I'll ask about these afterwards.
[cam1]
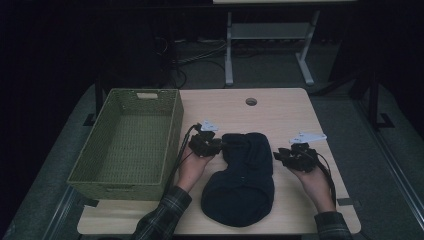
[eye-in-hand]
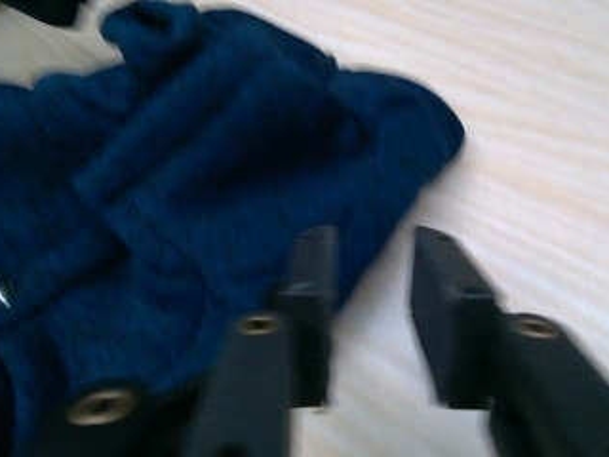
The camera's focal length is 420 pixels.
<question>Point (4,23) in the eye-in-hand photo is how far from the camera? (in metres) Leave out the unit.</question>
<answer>0.293</answer>
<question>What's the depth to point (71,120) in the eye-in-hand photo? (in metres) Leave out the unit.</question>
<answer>0.176</answer>
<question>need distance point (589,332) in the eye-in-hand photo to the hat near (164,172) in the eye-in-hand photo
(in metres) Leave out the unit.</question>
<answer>0.171</answer>
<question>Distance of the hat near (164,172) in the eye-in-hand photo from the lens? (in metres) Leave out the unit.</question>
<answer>0.164</answer>
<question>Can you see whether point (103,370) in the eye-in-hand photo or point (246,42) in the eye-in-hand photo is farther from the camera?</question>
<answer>point (246,42) in the eye-in-hand photo</answer>
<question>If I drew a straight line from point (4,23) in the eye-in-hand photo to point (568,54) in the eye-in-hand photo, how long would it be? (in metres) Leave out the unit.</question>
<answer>0.361</answer>
